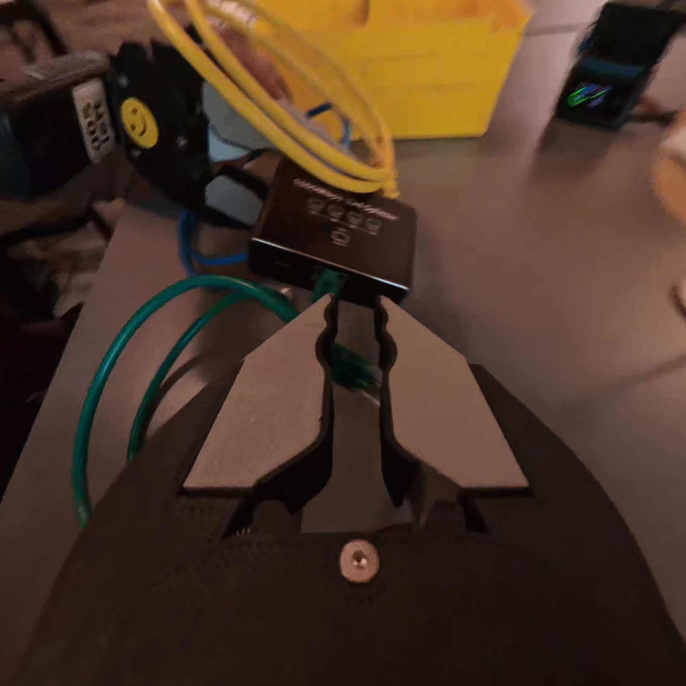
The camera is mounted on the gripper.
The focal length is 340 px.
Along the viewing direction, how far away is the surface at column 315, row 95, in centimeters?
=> ~33.6 centimeters.
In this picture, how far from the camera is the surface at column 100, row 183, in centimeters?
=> ~34.5 centimeters.
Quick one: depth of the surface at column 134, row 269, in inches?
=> ~11.6 inches.
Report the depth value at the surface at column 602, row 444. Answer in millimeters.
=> ~191 millimeters.
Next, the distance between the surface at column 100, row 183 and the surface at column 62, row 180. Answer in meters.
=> ~0.206 meters.
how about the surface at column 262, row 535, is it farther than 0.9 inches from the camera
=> Yes.
